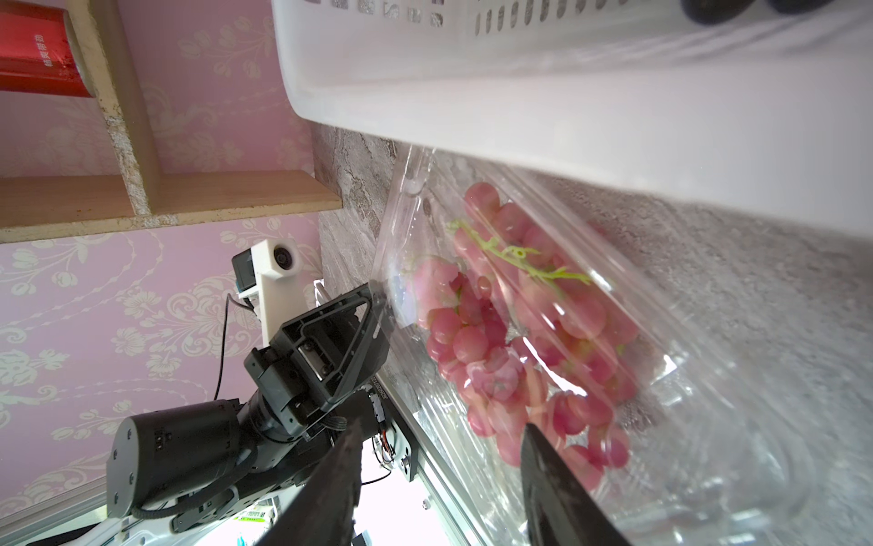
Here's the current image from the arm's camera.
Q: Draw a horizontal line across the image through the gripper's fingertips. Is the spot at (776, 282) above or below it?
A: Above.
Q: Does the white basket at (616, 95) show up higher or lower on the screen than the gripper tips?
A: Higher.
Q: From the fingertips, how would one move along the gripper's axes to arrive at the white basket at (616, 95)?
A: Right 2.3 cm, then up 8.9 cm, then back 1.7 cm.
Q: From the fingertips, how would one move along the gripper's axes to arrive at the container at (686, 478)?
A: Right 11.3 cm, then down 5.4 cm, then forward 2.3 cm.
